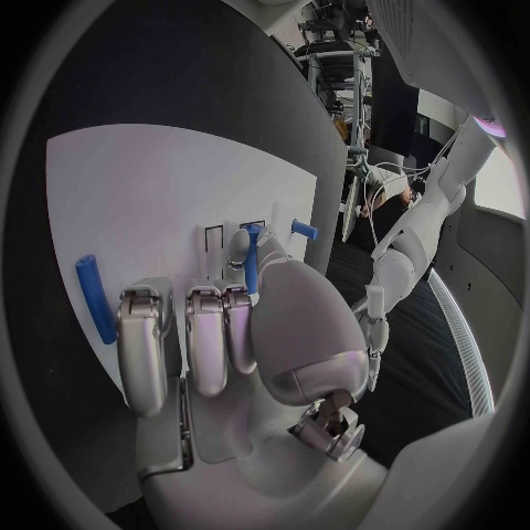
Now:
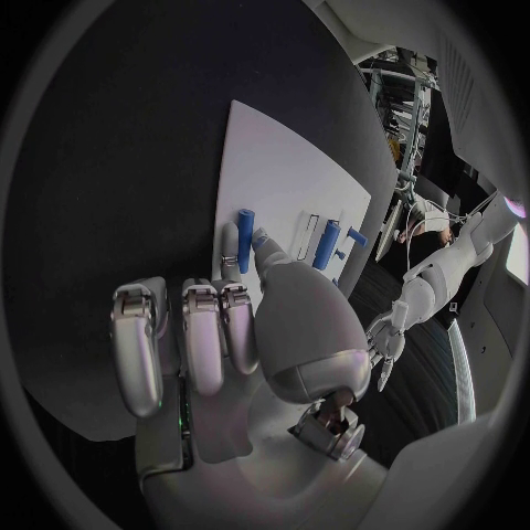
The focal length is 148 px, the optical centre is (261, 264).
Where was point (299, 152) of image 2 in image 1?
[165, 151]
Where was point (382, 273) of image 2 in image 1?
[352, 250]
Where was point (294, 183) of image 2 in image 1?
[167, 196]
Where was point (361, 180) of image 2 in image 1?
[297, 160]
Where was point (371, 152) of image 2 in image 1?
[304, 125]
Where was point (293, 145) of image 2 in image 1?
[150, 145]
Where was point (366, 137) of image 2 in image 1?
[290, 107]
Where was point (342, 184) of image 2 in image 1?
[264, 171]
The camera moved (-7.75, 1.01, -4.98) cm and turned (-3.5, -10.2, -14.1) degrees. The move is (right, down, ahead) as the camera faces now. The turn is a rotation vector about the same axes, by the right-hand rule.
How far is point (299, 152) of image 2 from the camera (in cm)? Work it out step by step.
Same point in image 1: (165, 151)
Lens distortion: too large to triangulate
Depth by eye ≈ 13.8 cm
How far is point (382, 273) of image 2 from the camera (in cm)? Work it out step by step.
Same point in image 1: (352, 250)
Lens distortion: too large to triangulate
Depth by eye ≈ 175.9 cm
